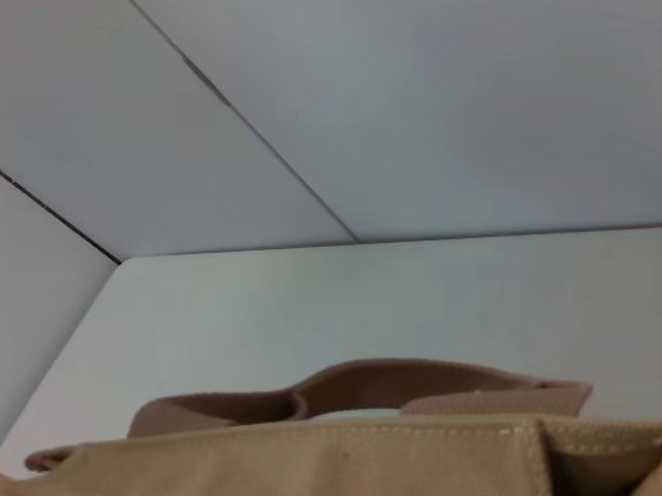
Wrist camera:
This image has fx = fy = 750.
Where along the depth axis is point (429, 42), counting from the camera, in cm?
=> 41.7 cm
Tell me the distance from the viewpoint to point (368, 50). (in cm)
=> 44.2 cm
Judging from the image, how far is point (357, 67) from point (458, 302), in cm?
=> 17.9 cm
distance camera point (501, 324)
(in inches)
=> 19.5 in
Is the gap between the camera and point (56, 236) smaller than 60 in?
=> Yes
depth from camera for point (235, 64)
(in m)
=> 0.505 m
